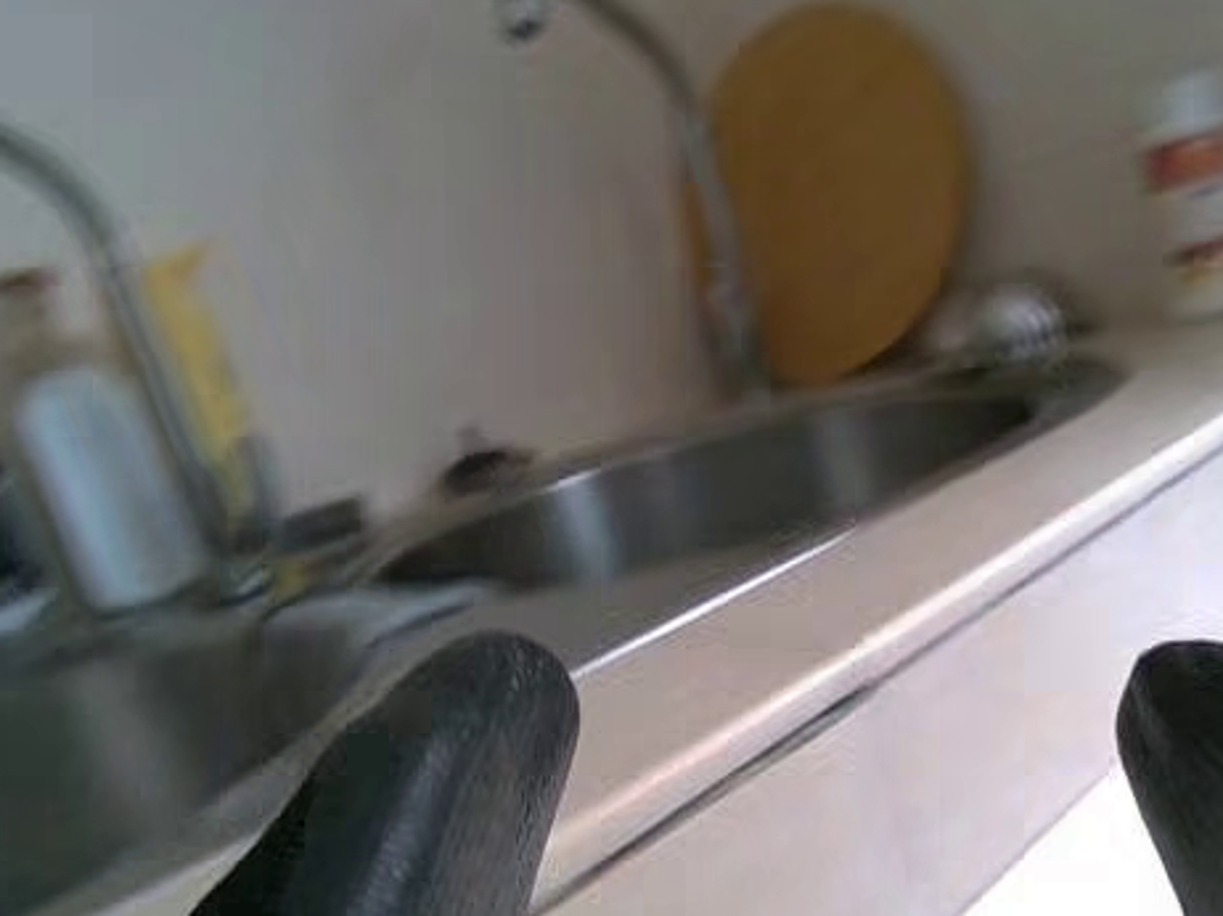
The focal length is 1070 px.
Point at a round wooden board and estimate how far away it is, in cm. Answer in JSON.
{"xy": [837, 120], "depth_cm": 86.0}
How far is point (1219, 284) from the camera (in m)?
0.660
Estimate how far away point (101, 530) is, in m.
0.610
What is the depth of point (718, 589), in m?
0.350
